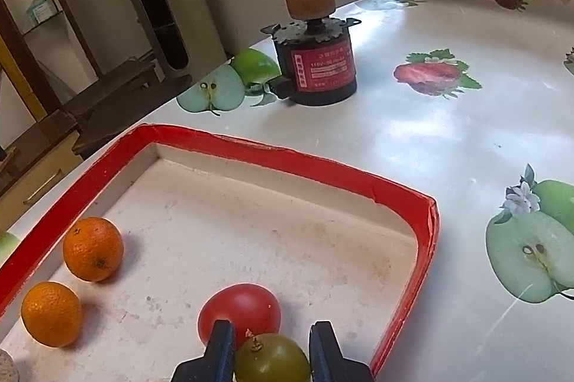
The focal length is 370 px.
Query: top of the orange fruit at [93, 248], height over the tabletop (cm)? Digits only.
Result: 3.6
